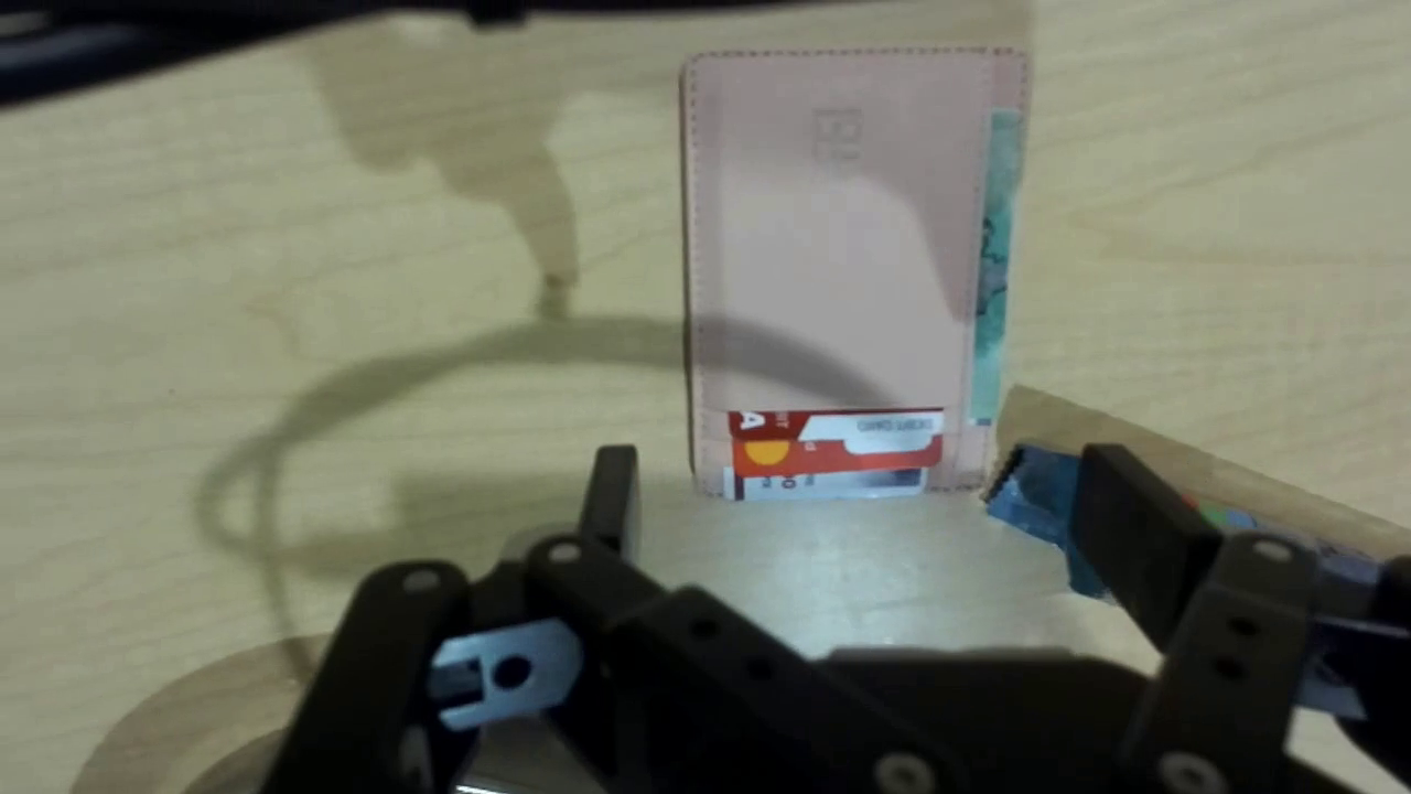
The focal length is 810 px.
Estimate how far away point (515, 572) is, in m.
0.117
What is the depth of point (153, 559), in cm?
21.9
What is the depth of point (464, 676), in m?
0.111
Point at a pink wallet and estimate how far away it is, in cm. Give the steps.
Position in the image: (840, 158)
Edge pixels: (853, 51), (863, 494)
Span in the image = √((863 - 853)² + (494 - 51)²) = 443 px
Actual span ≈ 10.8 cm
Distance = focal length × actual span / span in the image = 810 × 10.8 / 443 = 19.7 cm
